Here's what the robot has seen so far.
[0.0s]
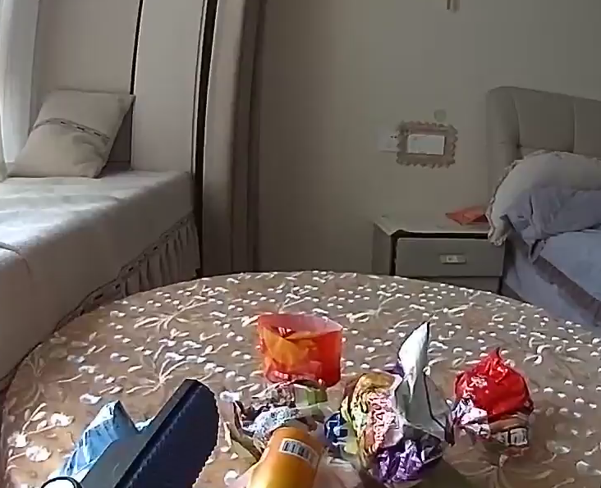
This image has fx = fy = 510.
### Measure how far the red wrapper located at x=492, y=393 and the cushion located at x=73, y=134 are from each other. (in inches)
62 inches

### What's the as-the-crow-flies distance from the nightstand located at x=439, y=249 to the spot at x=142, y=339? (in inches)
56 inches

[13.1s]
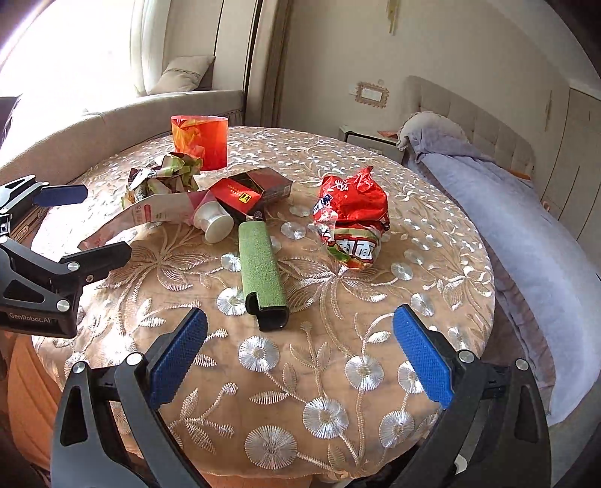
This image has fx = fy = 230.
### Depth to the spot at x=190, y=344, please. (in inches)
3 inches

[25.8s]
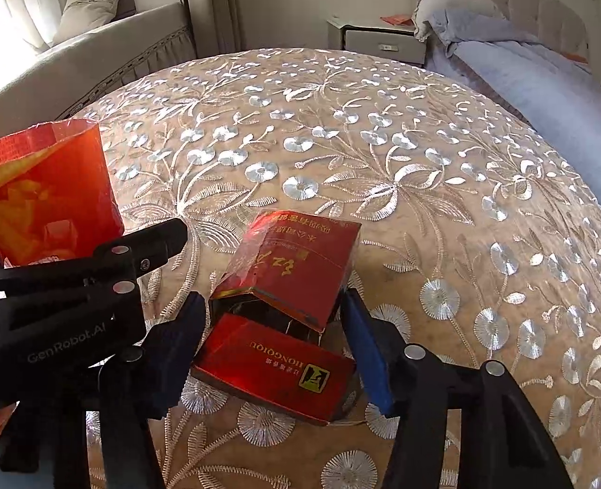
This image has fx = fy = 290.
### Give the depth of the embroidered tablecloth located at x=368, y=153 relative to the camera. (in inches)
9 inches

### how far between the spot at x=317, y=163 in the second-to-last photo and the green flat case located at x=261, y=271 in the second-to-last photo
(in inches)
13 inches

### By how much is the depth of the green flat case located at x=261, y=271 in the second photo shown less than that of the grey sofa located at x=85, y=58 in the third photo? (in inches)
10 inches

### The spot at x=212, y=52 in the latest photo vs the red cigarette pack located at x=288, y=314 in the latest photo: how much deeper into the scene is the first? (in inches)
38 inches

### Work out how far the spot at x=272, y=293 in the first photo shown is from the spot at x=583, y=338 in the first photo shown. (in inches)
19 inches

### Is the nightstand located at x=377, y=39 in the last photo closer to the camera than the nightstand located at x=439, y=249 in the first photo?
Yes

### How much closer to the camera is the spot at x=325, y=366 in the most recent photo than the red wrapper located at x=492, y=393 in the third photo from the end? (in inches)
12 inches

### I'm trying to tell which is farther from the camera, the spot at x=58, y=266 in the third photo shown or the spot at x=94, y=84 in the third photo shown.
The spot at x=94, y=84 in the third photo shown

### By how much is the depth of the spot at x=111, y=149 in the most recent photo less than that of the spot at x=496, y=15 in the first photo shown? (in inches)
70 inches

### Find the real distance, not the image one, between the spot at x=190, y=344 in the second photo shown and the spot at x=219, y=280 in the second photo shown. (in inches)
3 inches

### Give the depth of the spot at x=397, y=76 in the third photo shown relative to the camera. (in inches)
14 inches

